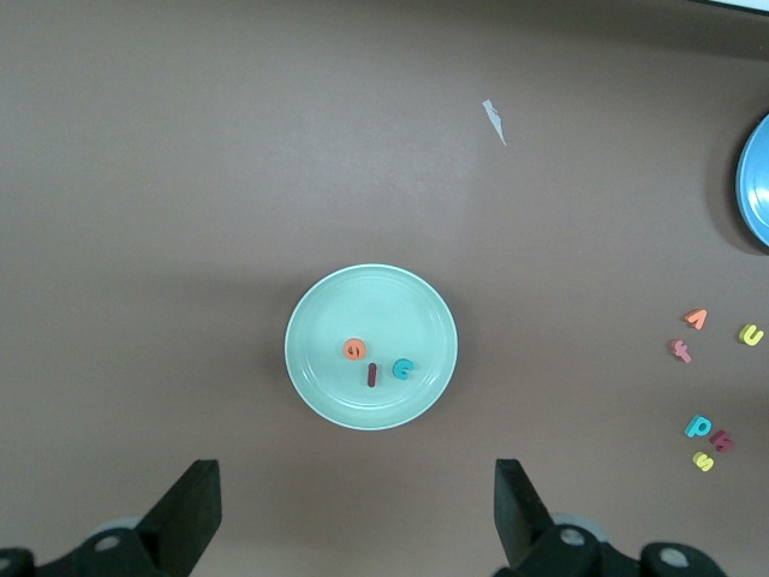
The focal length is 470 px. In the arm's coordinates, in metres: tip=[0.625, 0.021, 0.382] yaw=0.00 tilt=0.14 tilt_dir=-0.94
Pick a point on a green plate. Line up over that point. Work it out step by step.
Green plate: pixel (361, 293)
Where the gripper would land: (352, 283)
Offset right in the image ≈ 0.009 m
Offset up in the image ≈ -0.013 m
Image right, in the arm's axes = (cos(yaw), sin(yaw)) = (cos(0.00), sin(0.00)) = (1.000, 0.000)
Image up, in the arm's axes = (-sin(yaw), cos(yaw)) = (0.000, 1.000)
Move = offset right × image right + offset up × image up = 0.009 × (1.000, 0.000) + (-0.013) × (0.000, 1.000) = (0.009, -0.013) m
Goal = tip + move = (0.625, 0.021) + (0.009, -0.013) = (0.634, 0.008) m
Distance to move = √(0.009² + (-0.013)²) = 0.016 m
Lined up already (within 0.02 m)? 0.016 < 0.02, so yes
